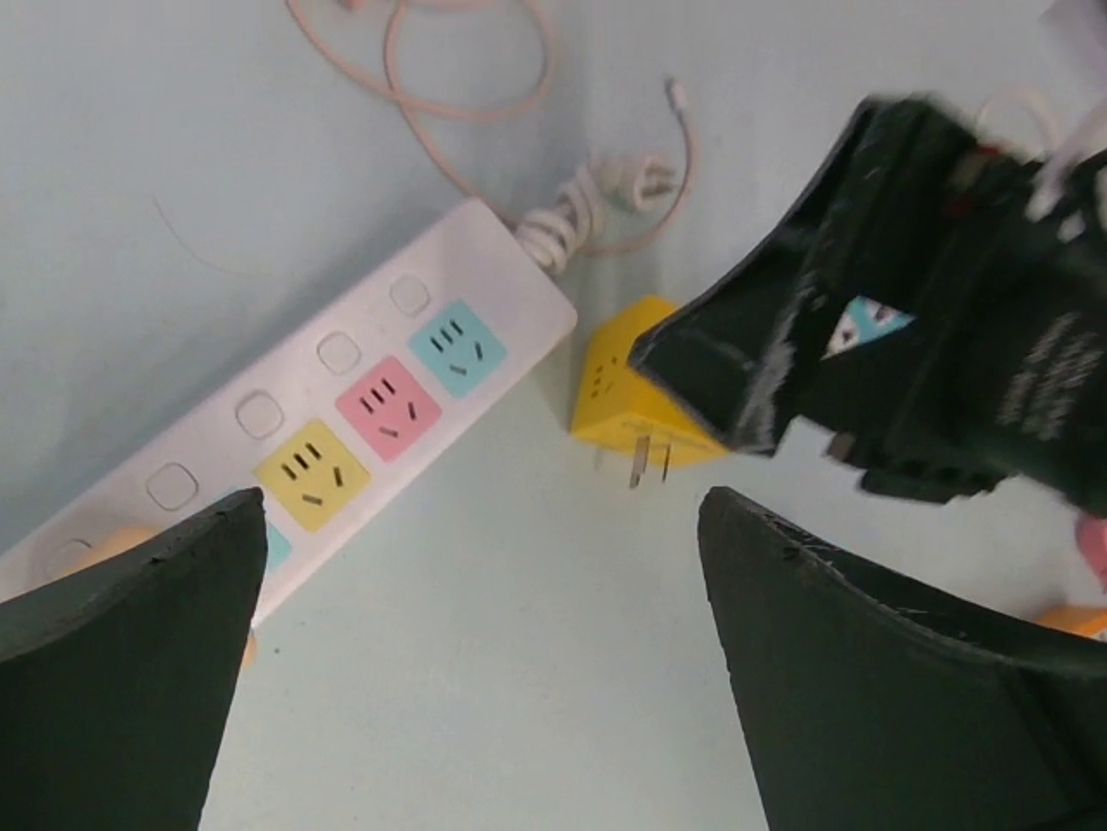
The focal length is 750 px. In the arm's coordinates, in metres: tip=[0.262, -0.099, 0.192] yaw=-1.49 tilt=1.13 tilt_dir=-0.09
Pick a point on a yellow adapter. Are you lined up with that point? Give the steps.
Yellow adapter: at (632, 423)
Where the gripper would land if lowered straight down: (336, 555)
Error right in the picture ≈ 0.121 m
Error up in the picture ≈ 0.057 m
Picture right, in the arm's axes = (cos(yaw), sin(yaw)) = (cos(-1.49), sin(-1.49)) = (0.081, -0.997)
Picture up, in the arm's axes = (-sin(yaw), cos(yaw)) = (0.997, 0.081)
Move = error right × picture right + error up × picture up = 0.121 × (0.081, -0.997) + 0.057 × (0.997, 0.081) = (0.067, -0.116) m
Goal = tip + move = (0.262, -0.099) + (0.067, -0.116) = (0.329, -0.215) m
Distance to move = √(0.067² + (-0.116)²) = 0.134 m
Lined up (within 0.02 m)? 0.134 ≥ 0.02, so no
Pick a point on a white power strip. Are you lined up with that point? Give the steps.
White power strip: at (343, 414)
Where the gripper would land if lowered straight down: (336, 555)
Error right in the picture ≈ -0.004 m
Error up in the picture ≈ 0.054 m
Picture right, in the arm's axes = (cos(yaw), sin(yaw)) = (cos(-1.49), sin(-1.49)) = (0.081, -0.997)
Picture up, in the arm's axes = (-sin(yaw), cos(yaw)) = (0.997, 0.081)
Move = error right × picture right + error up × picture up = -0.004 × (0.081, -0.997) + 0.054 × (0.997, 0.081) = (0.054, 0.008) m
Goal = tip + move = (0.262, -0.099) + (0.054, 0.008) = (0.316, -0.091) m
Distance to move = √(0.054² + 0.008²) = 0.055 m
Lined up (within 0.02 m)? 0.055 ≥ 0.02, so no
